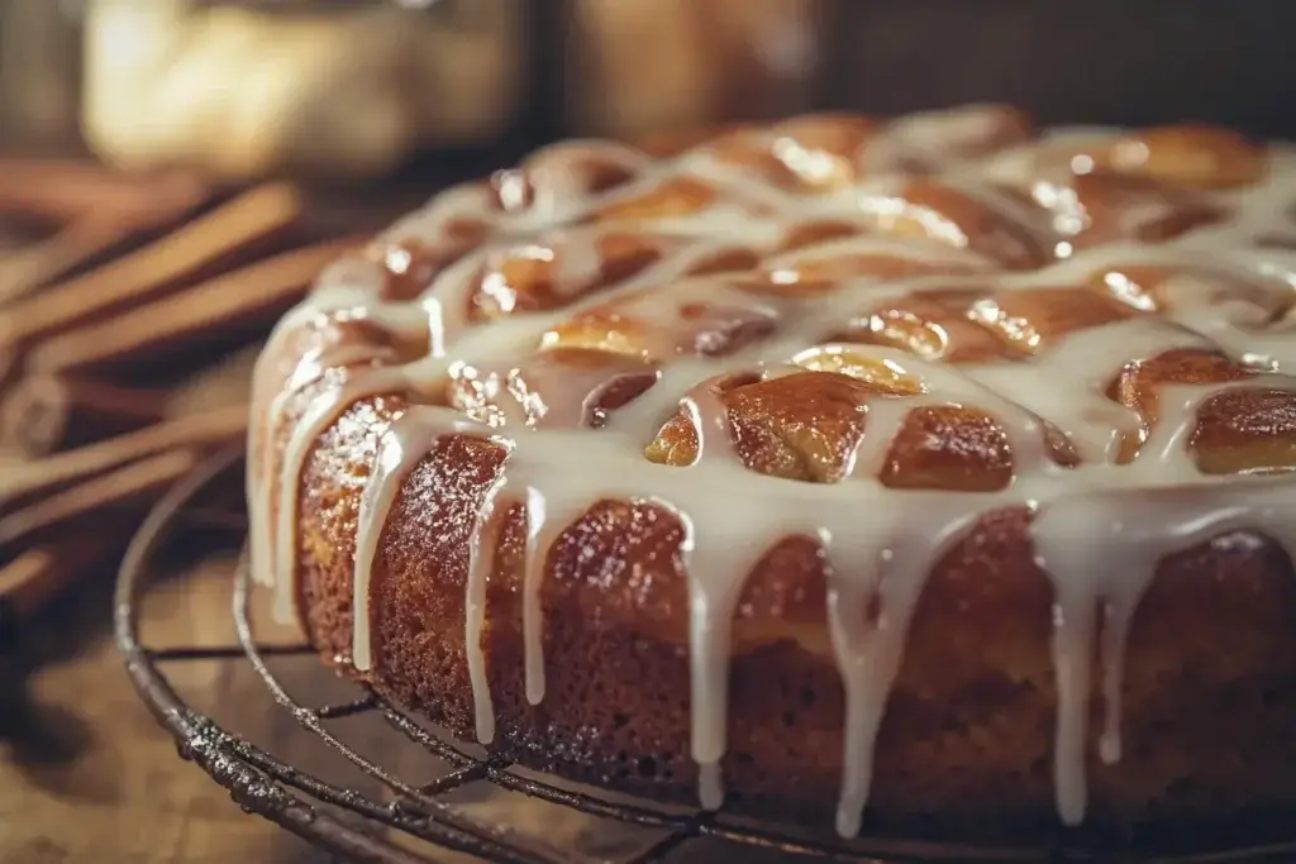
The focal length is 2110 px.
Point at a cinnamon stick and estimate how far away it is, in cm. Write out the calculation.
Position in the image: (191, 314)
Opposite edges: (33, 368), (362, 240)
Size in the image = √((362 - 33)² + (368 - 240)²) = 353 px
Real size ≈ 7.5 cm
Distance = focal length × real size / size in the image = 2110 × 7.5 / 353 = 44.8 cm
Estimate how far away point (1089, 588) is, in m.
0.30
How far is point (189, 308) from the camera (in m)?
0.45
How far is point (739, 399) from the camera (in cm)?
31.8
